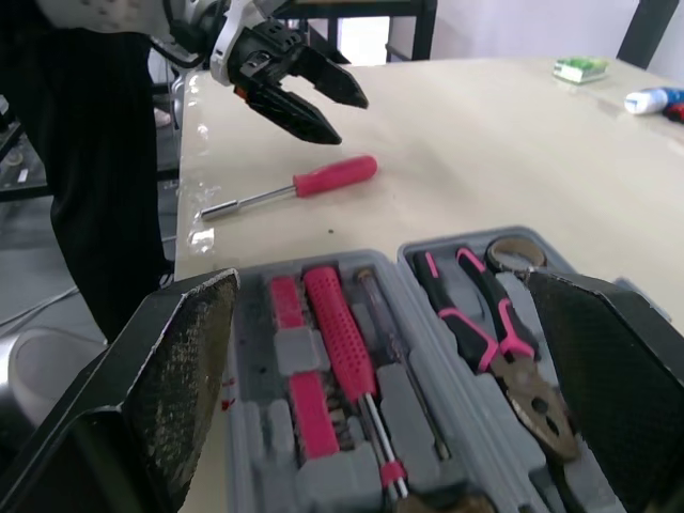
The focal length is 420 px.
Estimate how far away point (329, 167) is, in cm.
39.3
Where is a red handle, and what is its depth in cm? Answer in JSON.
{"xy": [350, 171], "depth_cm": 39.7}
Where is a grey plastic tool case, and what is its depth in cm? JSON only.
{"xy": [497, 456], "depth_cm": 19.8}
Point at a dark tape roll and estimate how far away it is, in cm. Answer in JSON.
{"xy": [504, 255], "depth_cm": 30.9}
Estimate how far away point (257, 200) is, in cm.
37.9
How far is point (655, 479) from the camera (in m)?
0.061
